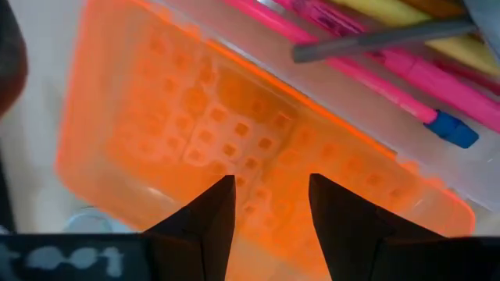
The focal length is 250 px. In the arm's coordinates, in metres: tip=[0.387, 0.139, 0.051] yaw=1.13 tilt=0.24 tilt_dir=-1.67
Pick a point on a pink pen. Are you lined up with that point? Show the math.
Pink pen: at (431, 79)
Going straight down, the gripper lands at: (287, 141)
Offset right in the image ≈ 0.064 m
Offset up in the image ≈ 0.042 m
Image right, in the arm's axes = (cos(yaw), sin(yaw)) = (cos(1.13), sin(1.13)) = (0.427, 0.904)
Image up, in the arm's axes = (-sin(yaw), cos(yaw)) = (-0.904, 0.427)
Move = offset right * image right + offset up * image up = 0.064 * (0.427, 0.904) + 0.042 * (-0.904, 0.427) = (-0.011, 0.076) m
New position = tip + move = (0.387, 0.139) + (-0.011, 0.076) = (0.376, 0.215) m
Distance to move = sqrt((-0.011)^2 + 0.076^2) = 0.077 m
Lined up (within 0.02 m)? 0.077 >= 0.02, so no
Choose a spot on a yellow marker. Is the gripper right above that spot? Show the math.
Yellow marker: at (393, 12)
Going straight down, the gripper lands at: (287, 141)
Offset right in the image ≈ 0.043 m
Offset up in the image ≈ 0.069 m
Image right, in the arm's axes = (cos(yaw), sin(yaw)) = (cos(1.13), sin(1.13)) = (0.427, 0.904)
Image up, in the arm's axes = (-sin(yaw), cos(yaw)) = (-0.904, 0.427)
Move = offset right * image right + offset up * image up = 0.043 * (0.427, 0.904) + 0.069 * (-0.904, 0.427) = (-0.044, 0.068) m
New position = tip + move = (0.387, 0.139) + (-0.044, 0.068) = (0.343, 0.207) m
Distance to move = sqrt((-0.044)^2 + 0.068^2) = 0.081 m
Lined up (within 0.02 m)? 0.081 >= 0.02, so no
